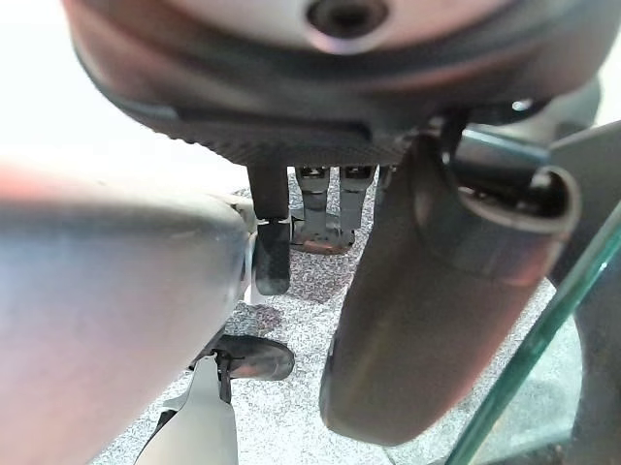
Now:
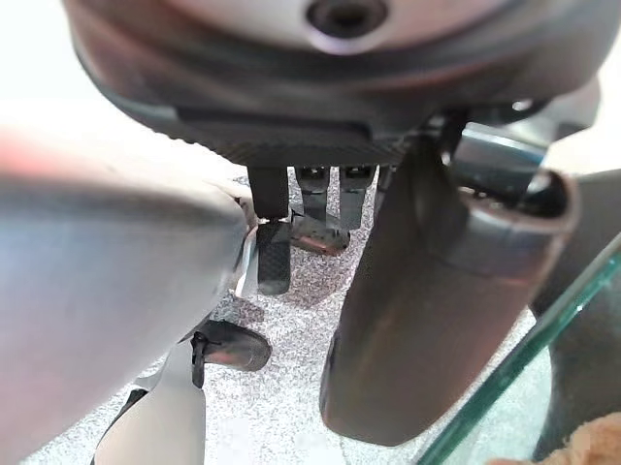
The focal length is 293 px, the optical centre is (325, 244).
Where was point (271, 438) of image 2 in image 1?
[309, 442]
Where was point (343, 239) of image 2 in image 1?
[347, 237]
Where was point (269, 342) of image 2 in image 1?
[291, 349]
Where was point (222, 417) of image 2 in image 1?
[258, 427]
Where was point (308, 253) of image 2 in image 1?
[315, 255]
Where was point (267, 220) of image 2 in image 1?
on the gripper
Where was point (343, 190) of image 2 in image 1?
on the gripper
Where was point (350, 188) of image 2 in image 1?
on the gripper
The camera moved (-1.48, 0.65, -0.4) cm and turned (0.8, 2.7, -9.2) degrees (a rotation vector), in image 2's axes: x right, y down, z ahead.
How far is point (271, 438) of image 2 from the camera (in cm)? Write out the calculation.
Match in image 1: (309, 442)
Lens distortion: small
With the camera's turn undone = (309, 442) rotated by (-0.8, -2.7, 9.2) degrees = (263, 443)
Parallax in x = 263 - 271 = -8 px, too small to triangulate
Estimated depth ≈ 57.4 cm
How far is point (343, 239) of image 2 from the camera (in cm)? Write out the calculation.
Match in image 1: (347, 237)
Lens distortion: small
With the camera's turn undone = (347, 237) rotated by (-0.8, -2.7, 9.2) degrees = (334, 244)
Parallax in x = 334 - 343 = -9 px, too small to triangulate
Estimated depth ≈ 50.6 cm
